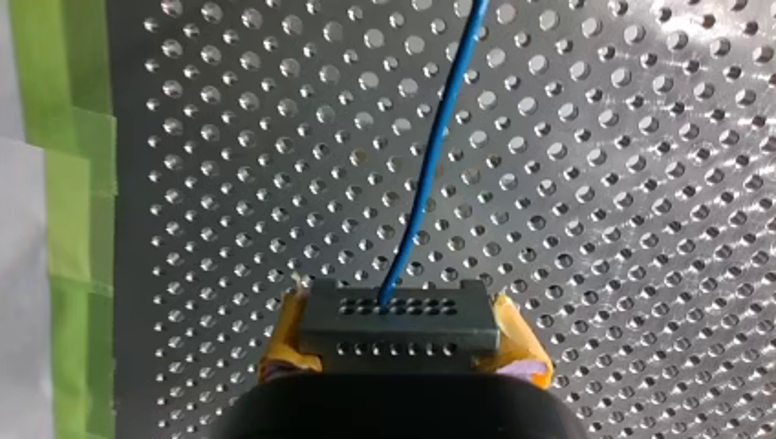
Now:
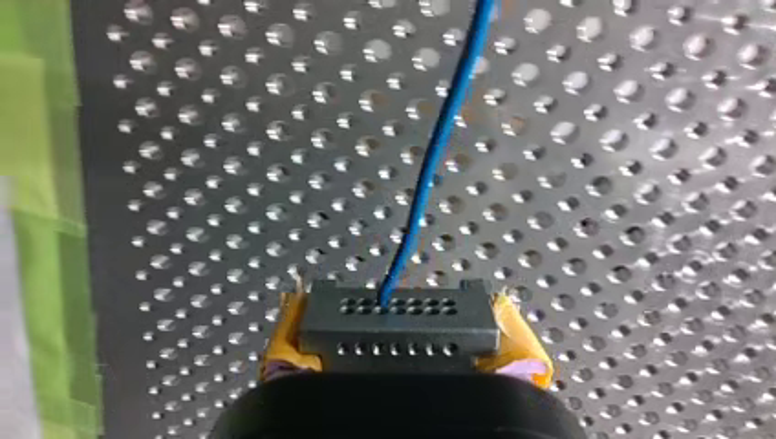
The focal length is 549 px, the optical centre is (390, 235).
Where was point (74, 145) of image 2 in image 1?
[109, 224]
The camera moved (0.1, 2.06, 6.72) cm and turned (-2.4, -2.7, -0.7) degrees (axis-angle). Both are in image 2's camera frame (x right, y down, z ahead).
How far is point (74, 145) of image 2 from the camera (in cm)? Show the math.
In image 1: (109, 224)
Lens distortion: small
Without the rotation = (109, 224) rotated by (2.4, 2.7, 0.7) degrees = (141, 198)
Parallax in x = 141 - 74 = 67 px
Pixels from centre = 141 - 390 = -249 px
Depth = (focal length * move right - pixels from centre * move ahead) / parallax = (549 * 0.1 - (-249) * 6.72) / 67 = (54.9 - (-1673.28)) / 67 = 1728.18 / 67 = 25.8 cm
